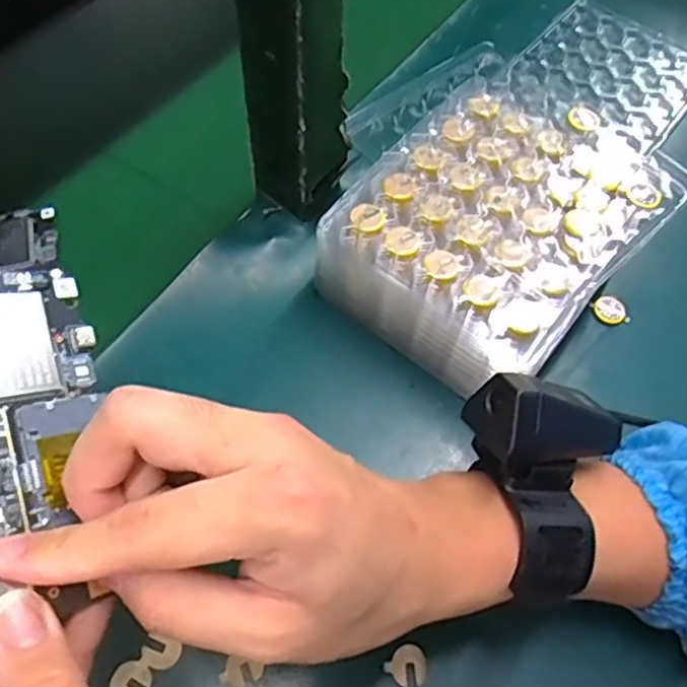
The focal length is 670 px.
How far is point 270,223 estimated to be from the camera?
0.439 meters

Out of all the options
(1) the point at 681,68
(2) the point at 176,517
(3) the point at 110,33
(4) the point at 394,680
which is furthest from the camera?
(3) the point at 110,33

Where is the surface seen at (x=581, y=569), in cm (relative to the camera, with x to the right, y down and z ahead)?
(9.5, 9.0, 27.0)

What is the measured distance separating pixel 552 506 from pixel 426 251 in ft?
0.489

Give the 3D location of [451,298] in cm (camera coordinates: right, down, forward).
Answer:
(5.7, -2.4, 34.9)

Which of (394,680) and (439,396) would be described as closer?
(394,680)

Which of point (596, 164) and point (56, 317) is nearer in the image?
point (56, 317)

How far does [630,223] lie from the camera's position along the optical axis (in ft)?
1.206

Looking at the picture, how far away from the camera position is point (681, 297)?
0.434 metres

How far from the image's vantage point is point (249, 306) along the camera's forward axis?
1.379 feet

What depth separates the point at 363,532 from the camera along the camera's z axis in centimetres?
23.1

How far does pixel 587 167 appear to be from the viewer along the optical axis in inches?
14.99

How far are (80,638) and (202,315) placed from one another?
21.2 cm

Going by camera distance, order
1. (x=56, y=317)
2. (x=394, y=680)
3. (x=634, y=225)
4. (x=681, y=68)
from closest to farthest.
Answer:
(x=56, y=317), (x=394, y=680), (x=634, y=225), (x=681, y=68)

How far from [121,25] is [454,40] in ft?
1.215

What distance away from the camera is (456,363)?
0.370 meters

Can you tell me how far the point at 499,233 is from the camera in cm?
36.5

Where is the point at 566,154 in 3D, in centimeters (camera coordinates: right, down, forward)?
(13.5, -11.4, 39.2)

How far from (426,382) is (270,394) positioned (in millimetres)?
94

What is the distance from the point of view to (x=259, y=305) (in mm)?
421

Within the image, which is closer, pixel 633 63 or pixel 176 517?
pixel 176 517

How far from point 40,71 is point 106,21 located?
9.9cm

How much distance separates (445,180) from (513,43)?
259 mm
